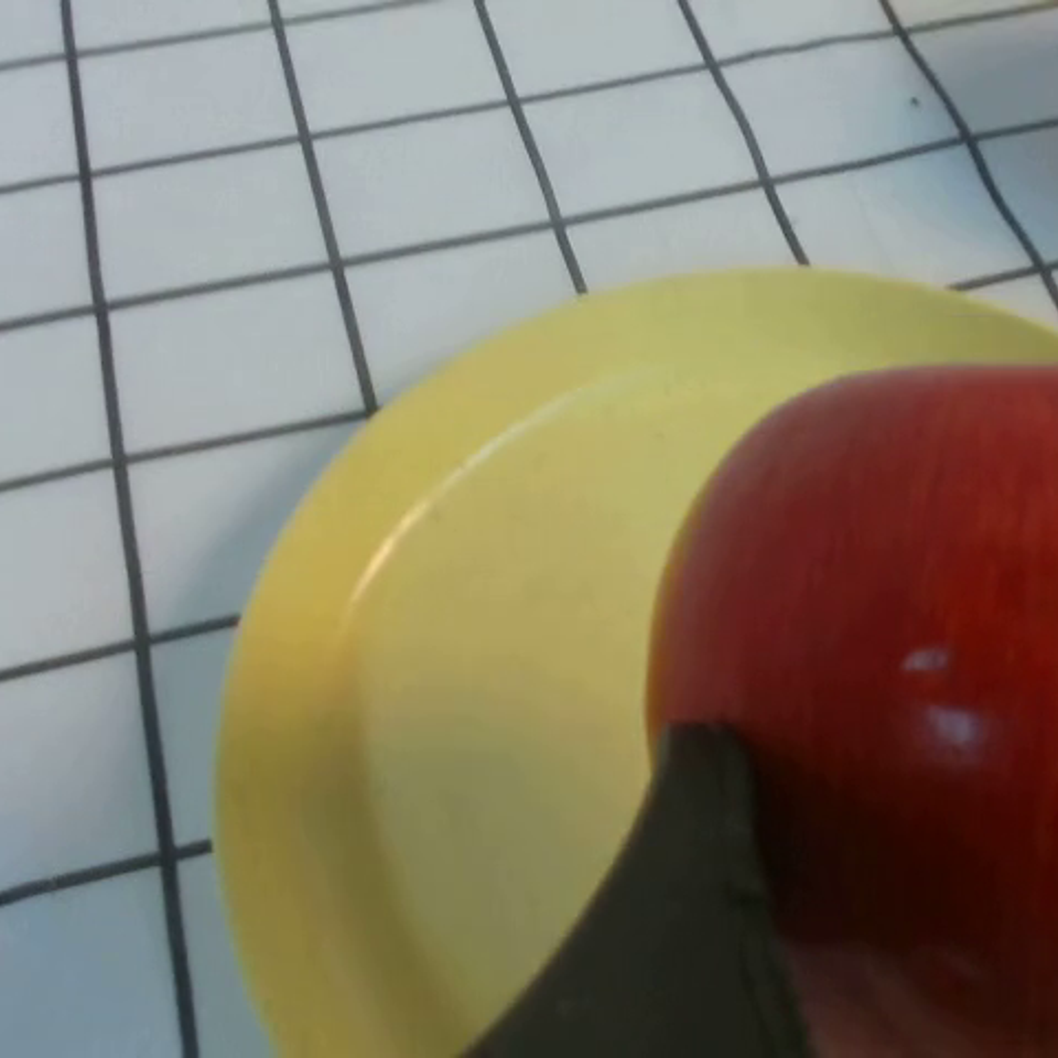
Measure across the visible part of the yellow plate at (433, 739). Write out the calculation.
Physical size ≈ 15.9 cm
Opposite edges: (239, 943), (819, 271)
Size in the image = √((819 − 239)² + (943 − 271)²) = 888 px
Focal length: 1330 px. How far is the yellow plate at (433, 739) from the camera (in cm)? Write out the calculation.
Depth = focal length × physical size / size in the image = 1330 × 15.9 / 888 = 23.8 cm
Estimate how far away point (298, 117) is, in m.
0.309
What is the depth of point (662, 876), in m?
0.084
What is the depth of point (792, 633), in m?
0.103
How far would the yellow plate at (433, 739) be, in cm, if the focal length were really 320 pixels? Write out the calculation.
Depth = focal length × physical size / size in the image = 320 × 15.9 / 888 = 5.7 cm
